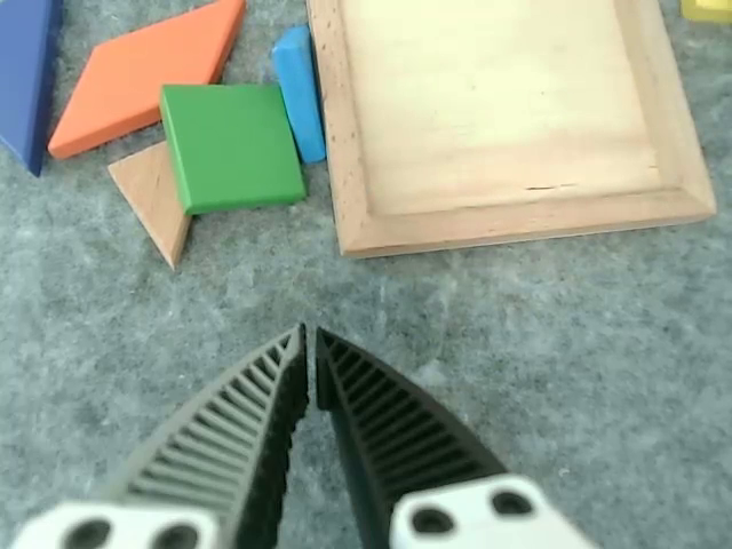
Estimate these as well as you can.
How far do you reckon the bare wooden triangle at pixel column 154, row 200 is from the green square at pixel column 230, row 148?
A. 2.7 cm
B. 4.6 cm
A.
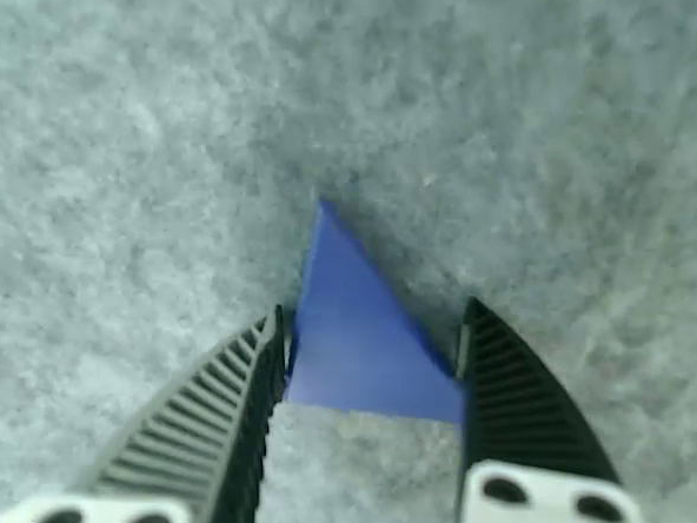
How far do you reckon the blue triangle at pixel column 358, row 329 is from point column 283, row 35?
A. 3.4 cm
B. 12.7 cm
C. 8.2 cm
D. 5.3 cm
D.
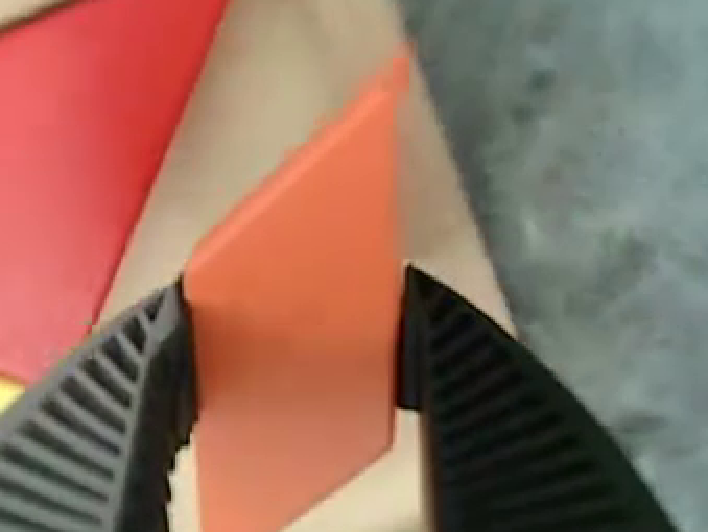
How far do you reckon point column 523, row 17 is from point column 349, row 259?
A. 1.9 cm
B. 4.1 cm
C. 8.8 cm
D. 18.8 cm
B.
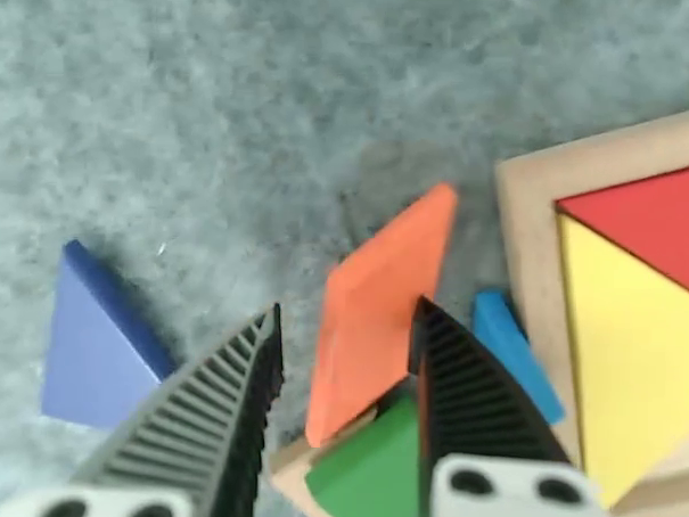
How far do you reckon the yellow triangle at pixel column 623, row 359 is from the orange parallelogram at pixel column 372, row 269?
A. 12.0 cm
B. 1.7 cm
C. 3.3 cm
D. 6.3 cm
D.
